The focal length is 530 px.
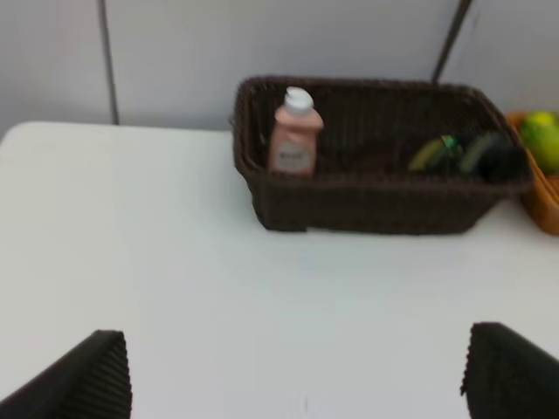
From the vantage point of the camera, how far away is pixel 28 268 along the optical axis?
0.50m

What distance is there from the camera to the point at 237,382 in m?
0.44

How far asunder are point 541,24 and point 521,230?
244mm

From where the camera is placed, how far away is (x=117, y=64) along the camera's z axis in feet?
2.12

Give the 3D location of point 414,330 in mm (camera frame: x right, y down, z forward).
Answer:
(120, 109, 493)

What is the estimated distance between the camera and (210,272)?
20.35 inches

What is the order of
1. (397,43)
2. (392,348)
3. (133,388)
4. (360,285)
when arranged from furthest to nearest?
(397,43) > (360,285) > (392,348) > (133,388)

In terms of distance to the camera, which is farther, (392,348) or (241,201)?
(241,201)

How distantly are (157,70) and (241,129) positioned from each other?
0.621 ft

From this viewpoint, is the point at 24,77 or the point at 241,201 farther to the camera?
the point at 24,77

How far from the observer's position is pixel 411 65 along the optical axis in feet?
2.15

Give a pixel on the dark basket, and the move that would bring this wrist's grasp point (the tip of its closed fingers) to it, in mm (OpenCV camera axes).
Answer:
(376, 196), offset (84, -46, 384)

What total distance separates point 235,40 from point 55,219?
286 millimetres

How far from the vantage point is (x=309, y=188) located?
1.574ft

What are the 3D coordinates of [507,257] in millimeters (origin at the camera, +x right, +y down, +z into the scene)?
(240, 47, 576)

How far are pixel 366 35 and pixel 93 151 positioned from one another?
0.35m

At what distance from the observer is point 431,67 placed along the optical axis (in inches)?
25.98

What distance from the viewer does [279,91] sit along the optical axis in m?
0.62
